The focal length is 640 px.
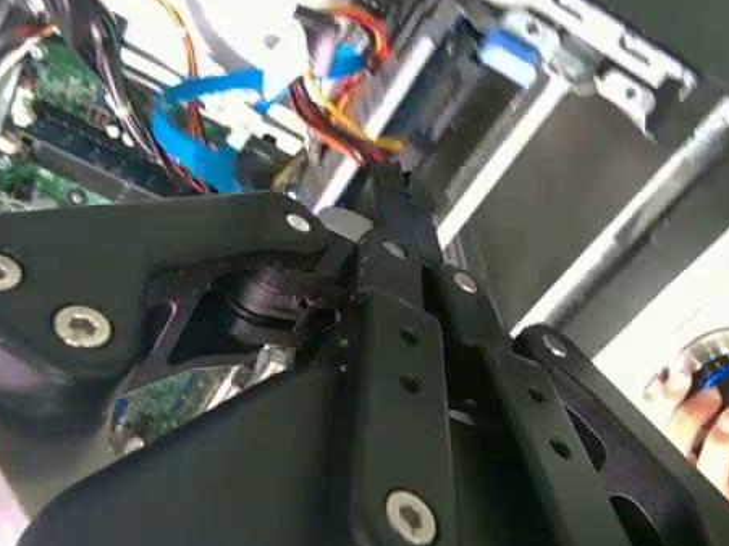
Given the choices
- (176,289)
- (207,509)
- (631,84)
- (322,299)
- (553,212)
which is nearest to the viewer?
(207,509)

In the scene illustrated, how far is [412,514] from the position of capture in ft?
0.21

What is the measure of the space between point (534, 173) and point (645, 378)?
234 mm

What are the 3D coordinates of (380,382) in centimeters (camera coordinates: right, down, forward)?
(0.2, 1.3, 7.9)

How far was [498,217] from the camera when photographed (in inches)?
12.82

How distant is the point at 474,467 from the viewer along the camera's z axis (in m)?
0.09

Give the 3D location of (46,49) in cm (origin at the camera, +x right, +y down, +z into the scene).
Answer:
(-16.3, -11.5, 31.7)

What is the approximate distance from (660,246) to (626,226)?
0.01 m

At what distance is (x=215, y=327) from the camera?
0.11m

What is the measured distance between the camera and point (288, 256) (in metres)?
0.11

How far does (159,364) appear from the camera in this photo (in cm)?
10.0

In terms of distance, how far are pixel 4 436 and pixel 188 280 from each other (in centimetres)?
3.4

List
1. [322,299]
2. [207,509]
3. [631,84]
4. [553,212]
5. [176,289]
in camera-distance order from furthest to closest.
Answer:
[553,212] → [631,84] → [322,299] → [176,289] → [207,509]

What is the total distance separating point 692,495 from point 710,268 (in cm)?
36.6

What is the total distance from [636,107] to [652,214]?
0.107ft

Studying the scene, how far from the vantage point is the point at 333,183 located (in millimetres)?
215

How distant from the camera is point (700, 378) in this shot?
0.43 meters

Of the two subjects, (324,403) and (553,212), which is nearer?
(324,403)

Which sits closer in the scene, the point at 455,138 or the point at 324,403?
the point at 324,403

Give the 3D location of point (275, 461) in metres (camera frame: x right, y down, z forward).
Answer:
(-0.010, 0.021, 0.071)

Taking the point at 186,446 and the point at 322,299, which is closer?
the point at 186,446

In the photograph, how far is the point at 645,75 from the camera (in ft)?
0.56
